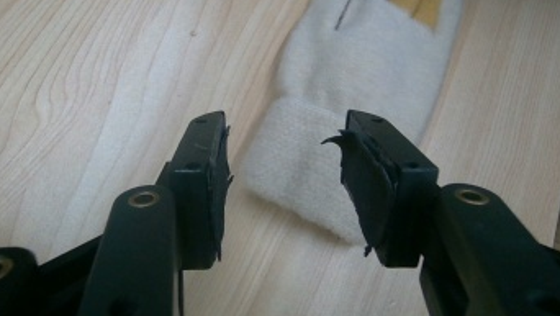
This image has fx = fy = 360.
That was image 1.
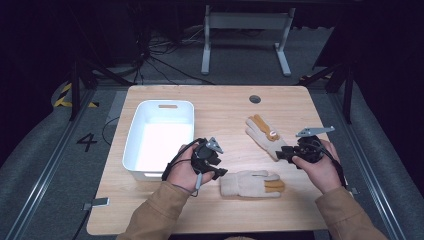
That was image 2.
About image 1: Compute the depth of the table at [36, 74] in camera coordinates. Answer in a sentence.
The depth is 184 millimeters.

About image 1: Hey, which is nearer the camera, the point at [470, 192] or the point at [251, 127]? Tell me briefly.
Should be the point at [470, 192].

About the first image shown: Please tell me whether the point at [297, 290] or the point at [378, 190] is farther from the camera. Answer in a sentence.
That's the point at [297, 290].

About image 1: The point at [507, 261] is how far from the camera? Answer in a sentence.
The point at [507, 261] sits about 60 millimeters away.

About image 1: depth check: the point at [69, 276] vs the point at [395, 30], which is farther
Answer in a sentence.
The point at [395, 30] is further away.

